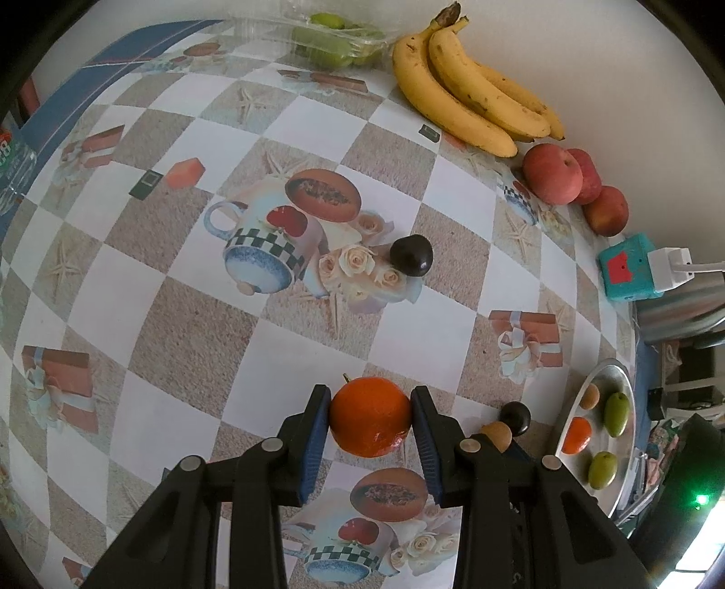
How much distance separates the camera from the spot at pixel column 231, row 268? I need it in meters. 0.148 meters
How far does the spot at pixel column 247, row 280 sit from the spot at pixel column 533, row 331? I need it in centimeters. 22.2 centimeters
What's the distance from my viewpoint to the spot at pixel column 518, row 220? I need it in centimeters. 22.8 centimeters
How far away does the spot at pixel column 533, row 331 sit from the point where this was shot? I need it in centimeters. 20.9 centimeters
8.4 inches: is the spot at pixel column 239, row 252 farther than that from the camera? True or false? False
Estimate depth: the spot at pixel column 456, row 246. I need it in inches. 7.7 inches
